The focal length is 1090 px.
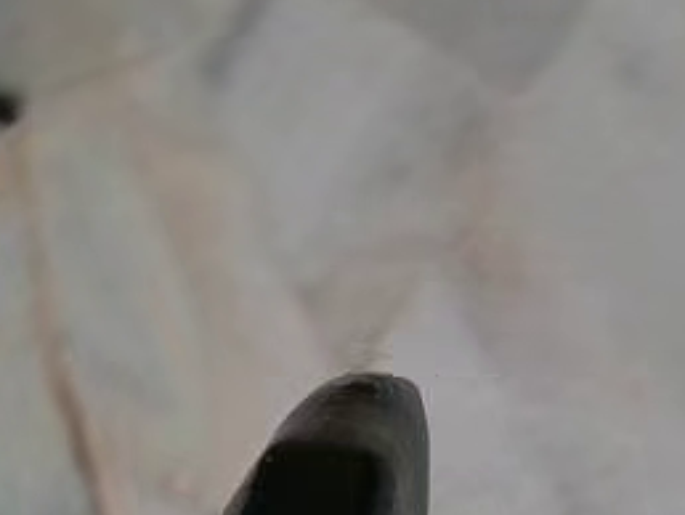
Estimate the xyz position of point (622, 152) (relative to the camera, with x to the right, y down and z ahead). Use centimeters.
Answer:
(17.2, -6.5, 64.9)

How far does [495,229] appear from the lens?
26.56 inches

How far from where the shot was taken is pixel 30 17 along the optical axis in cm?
86.9

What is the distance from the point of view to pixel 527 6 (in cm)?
67.8

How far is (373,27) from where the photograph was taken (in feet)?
2.358

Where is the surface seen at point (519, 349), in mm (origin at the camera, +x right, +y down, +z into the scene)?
(110, 57, 663)

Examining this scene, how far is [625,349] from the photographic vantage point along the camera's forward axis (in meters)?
0.639

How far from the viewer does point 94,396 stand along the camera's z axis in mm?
783

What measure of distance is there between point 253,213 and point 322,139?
0.070 m

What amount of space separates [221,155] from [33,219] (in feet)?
0.540

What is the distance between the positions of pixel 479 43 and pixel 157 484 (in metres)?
0.370

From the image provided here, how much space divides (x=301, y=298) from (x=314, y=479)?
2.132ft

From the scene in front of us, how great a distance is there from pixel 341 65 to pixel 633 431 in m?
0.306

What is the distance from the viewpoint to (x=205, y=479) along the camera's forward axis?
74.1 cm

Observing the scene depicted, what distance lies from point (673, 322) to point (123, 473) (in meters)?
0.394

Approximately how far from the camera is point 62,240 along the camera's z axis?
0.812 meters

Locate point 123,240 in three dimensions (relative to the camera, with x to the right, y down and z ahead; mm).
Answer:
(-153, -11, 788)

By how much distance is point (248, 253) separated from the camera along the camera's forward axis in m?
0.742
